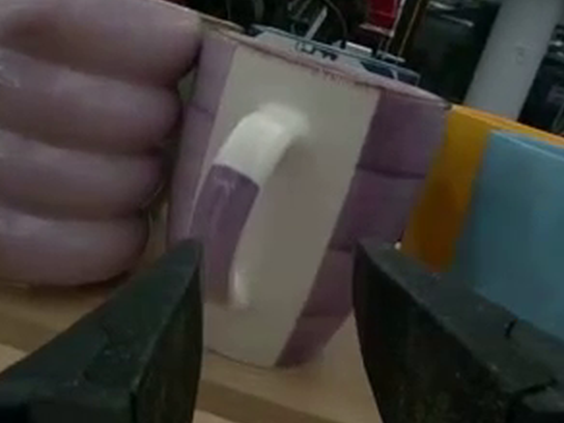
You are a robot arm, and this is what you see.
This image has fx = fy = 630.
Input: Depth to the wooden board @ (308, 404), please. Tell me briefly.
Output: 7.9 inches.
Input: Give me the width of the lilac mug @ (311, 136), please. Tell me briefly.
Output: Approximately 2.9 inches.
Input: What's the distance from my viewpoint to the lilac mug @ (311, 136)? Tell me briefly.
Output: 7.0 inches.
